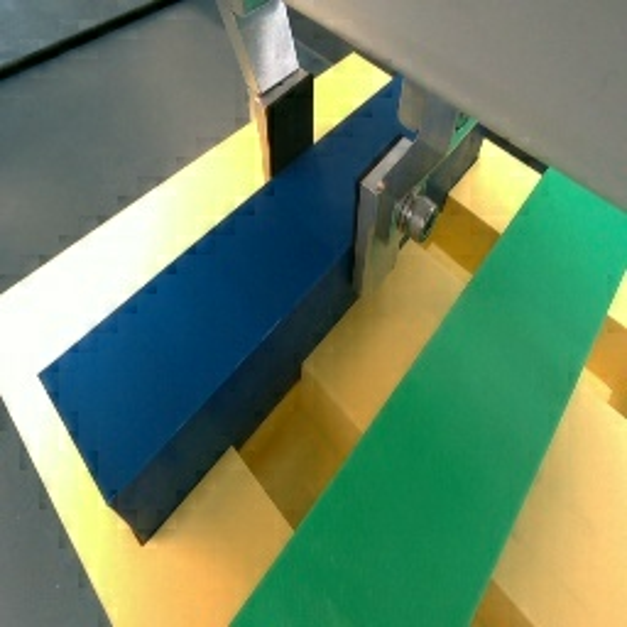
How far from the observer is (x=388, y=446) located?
0.097 metres

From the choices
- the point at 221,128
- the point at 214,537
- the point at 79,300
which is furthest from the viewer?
the point at 221,128

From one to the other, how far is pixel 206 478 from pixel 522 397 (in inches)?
3.69

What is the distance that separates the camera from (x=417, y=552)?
0.086 meters

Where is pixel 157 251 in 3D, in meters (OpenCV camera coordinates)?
(-0.062, -0.019, 0.159)

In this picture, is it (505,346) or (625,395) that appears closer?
(505,346)

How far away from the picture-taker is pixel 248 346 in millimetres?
106

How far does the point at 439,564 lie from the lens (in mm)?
84

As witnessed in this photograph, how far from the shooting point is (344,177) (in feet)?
0.461

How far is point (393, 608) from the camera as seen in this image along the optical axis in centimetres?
8.0

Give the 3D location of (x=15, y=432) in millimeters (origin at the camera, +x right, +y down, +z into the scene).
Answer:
(-136, 42, 177)

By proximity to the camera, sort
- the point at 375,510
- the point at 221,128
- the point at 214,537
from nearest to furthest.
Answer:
1. the point at 375,510
2. the point at 214,537
3. the point at 221,128

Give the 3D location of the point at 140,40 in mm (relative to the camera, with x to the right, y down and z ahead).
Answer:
(-151, -187, 346)

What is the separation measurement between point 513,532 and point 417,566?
50 millimetres

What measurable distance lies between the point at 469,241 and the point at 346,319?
81 millimetres

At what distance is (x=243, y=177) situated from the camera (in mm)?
182

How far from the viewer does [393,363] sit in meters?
0.140

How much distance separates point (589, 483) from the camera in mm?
123

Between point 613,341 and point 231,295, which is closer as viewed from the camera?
point 231,295

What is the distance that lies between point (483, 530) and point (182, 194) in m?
0.153

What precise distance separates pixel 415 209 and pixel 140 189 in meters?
0.207

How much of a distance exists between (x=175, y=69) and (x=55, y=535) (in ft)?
0.925

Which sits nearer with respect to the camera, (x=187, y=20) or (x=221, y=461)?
(x=221, y=461)
